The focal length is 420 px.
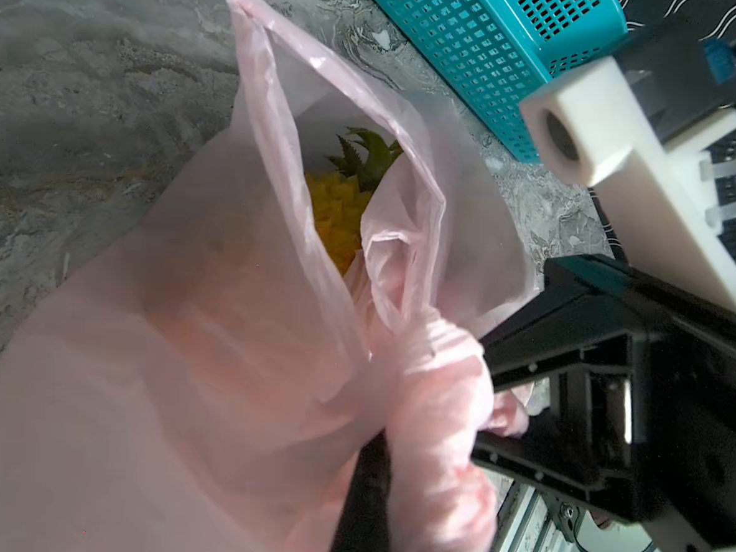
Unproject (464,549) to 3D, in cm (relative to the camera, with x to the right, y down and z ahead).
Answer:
(1.5, 3.9, 7.0)

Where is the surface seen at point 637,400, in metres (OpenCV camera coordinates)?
(0.093, 0.039, 0.144)

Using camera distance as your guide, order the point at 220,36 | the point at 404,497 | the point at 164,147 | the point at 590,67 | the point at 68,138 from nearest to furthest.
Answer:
1. the point at 404,497
2. the point at 590,67
3. the point at 68,138
4. the point at 164,147
5. the point at 220,36

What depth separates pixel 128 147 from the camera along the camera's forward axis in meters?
0.234

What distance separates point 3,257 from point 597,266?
0.274m

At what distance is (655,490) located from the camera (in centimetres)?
14.9

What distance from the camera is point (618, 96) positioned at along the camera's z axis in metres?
0.125

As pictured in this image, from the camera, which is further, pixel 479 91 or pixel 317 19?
pixel 479 91

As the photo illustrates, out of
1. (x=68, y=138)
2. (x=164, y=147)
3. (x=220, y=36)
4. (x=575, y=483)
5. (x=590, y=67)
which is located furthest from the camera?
(x=220, y=36)

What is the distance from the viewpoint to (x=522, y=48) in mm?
313

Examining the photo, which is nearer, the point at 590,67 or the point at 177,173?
the point at 590,67

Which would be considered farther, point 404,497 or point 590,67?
point 590,67

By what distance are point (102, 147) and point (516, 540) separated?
1.431 ft

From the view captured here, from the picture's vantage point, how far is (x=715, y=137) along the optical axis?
0.124 metres

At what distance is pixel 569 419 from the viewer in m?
0.168

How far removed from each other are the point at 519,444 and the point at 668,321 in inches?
2.75

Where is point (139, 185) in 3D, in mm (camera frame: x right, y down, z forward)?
(-126, -49, 236)

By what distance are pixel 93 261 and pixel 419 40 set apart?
313mm

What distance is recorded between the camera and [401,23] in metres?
0.362

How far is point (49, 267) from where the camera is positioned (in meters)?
0.212

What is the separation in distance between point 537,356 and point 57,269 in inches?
8.74

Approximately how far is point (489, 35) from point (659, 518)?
0.319m

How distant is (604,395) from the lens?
0.516ft
